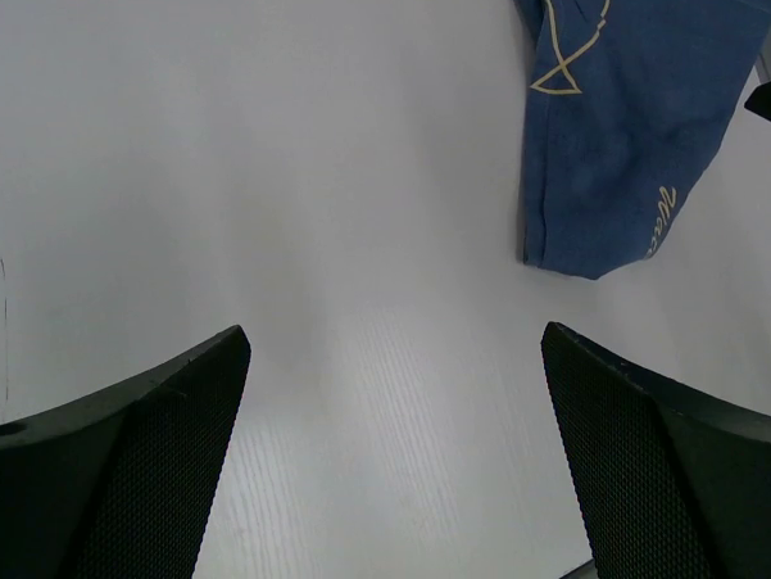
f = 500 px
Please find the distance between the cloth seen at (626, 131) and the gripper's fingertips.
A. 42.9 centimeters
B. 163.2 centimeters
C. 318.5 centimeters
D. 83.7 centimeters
A
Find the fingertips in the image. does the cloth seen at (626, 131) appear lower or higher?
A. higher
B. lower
A
